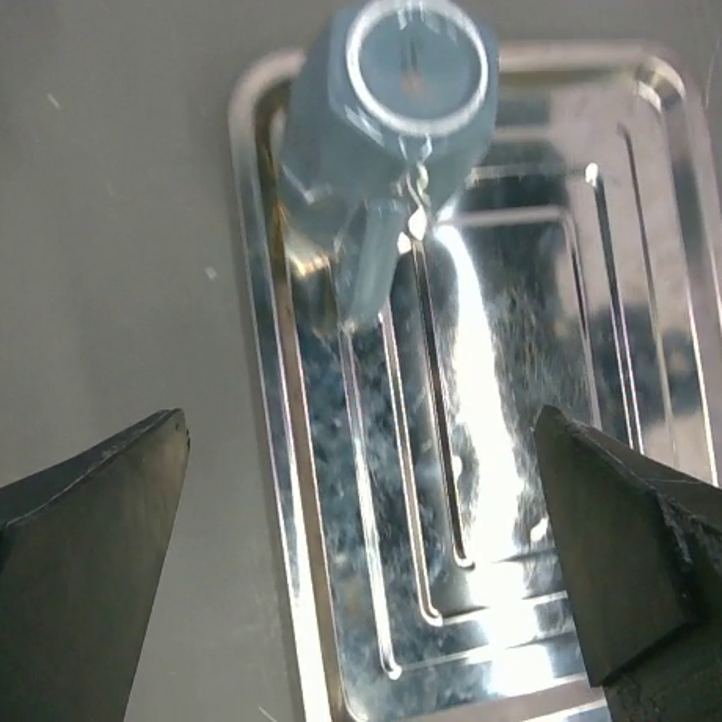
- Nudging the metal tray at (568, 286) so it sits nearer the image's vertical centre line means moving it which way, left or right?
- Left.
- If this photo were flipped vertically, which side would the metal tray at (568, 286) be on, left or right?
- Right.
